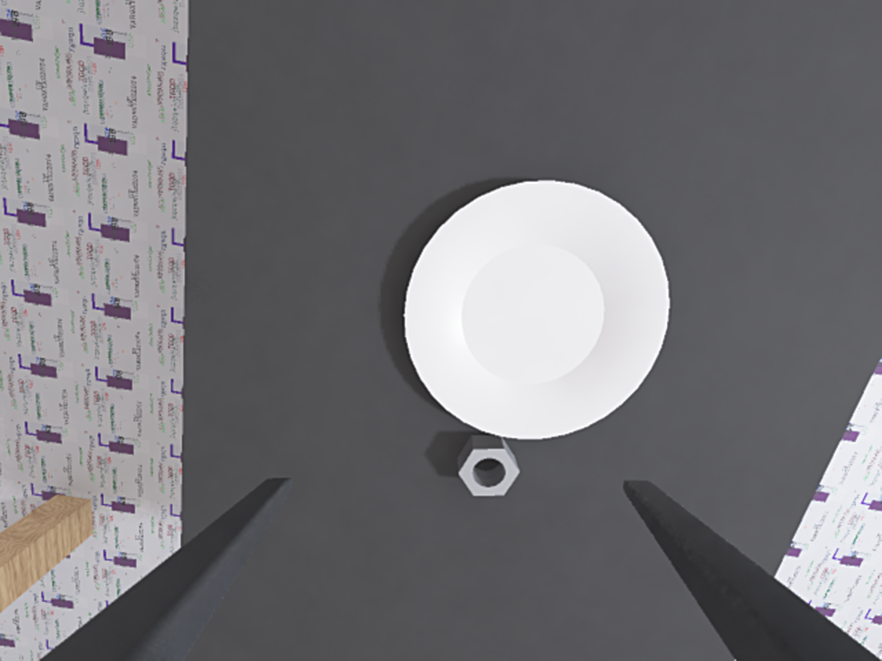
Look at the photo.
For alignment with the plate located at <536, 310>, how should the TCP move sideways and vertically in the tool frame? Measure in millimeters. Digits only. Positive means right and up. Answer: [+57, +30]
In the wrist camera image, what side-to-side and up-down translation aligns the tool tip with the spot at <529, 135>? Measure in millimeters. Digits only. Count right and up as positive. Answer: [+47, +142]
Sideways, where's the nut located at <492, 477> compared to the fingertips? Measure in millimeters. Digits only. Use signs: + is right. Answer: +30
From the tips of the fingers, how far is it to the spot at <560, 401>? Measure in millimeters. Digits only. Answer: 179
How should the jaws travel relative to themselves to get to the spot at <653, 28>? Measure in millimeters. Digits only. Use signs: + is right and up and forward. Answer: [+118, +201, +158]
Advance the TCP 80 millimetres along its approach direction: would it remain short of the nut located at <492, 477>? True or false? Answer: true
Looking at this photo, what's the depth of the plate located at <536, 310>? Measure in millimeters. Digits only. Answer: 264
